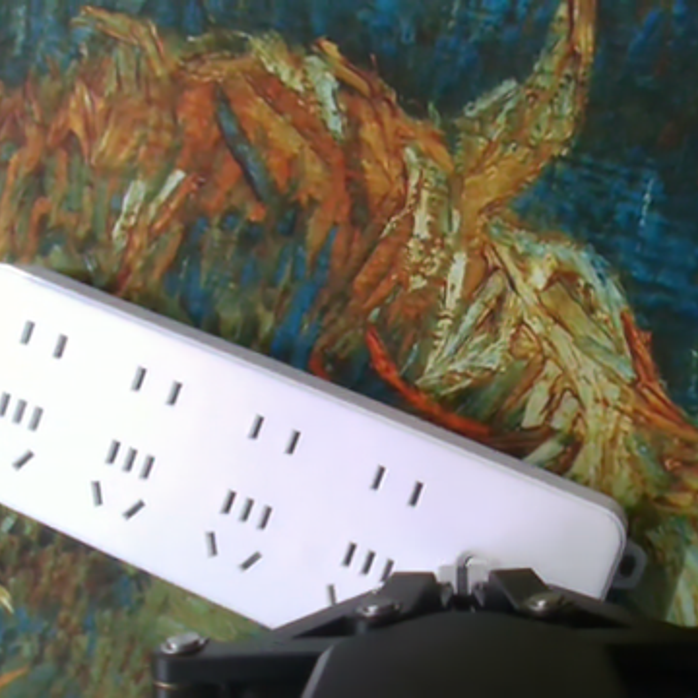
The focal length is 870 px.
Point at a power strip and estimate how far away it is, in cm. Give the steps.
Position in the image: (237, 475)
Opposite edges: (223, 605), (315, 377)
Size in pixels = sqrt((315 - 223)**2 + (605 - 377)**2) = 246 px
True size ~ 7.6 cm
Distance = focal length * true size / size in pixels = 870 * 7.6 / 246 = 26.9 cm
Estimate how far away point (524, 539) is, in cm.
26.1
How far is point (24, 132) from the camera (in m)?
0.32
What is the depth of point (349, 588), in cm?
26.6
